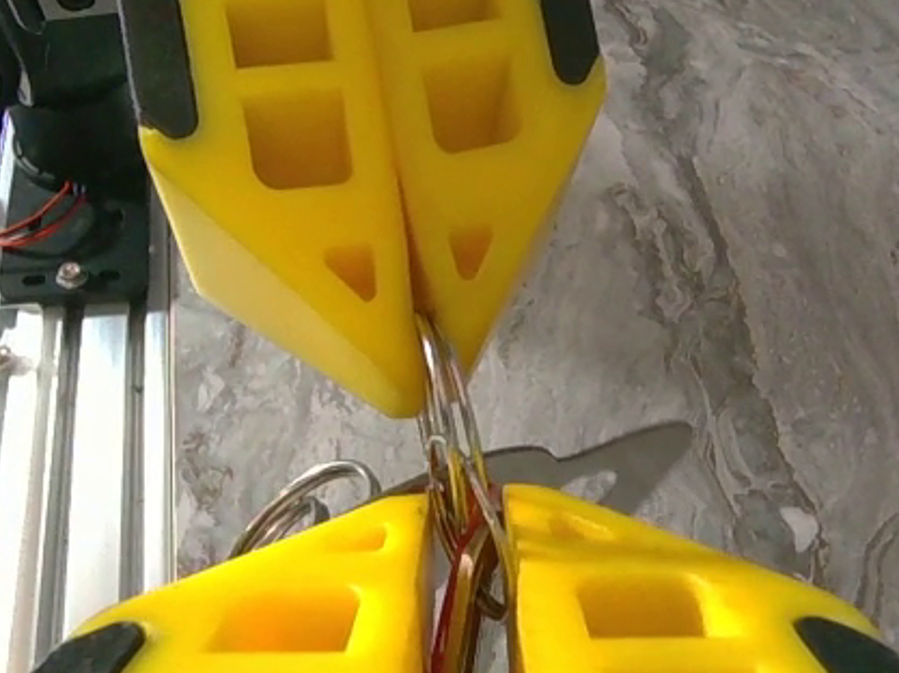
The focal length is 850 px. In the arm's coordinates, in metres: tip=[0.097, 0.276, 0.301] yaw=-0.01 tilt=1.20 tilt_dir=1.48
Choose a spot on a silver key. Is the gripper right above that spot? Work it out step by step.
Silver key: pixel (462, 609)
Where the gripper would land: (469, 531)
Error right in the image ≈ -0.002 m
Error up in the image ≈ -0.010 m
Image right, in the arm's axes = (cos(yaw), sin(yaw)) = (cos(-0.01), sin(-0.01)) = (1.000, -0.010)
Image up, in the arm's axes = (-sin(yaw), cos(yaw)) = (0.010, 1.000)
Move = error right × image right + error up × image up = -0.002 × (1.000, -0.010) + (-0.010) × (0.010, 1.000) = (-0.002, -0.010) m
Target = tip + move = (0.097, 0.276) + (-0.002, -0.010) = (0.095, 0.266) m
Distance to move = √((-0.002)² + (-0.010)²) = 0.010 m
Lined up (within 0.02 m)? 0.010 < 0.02, so yes
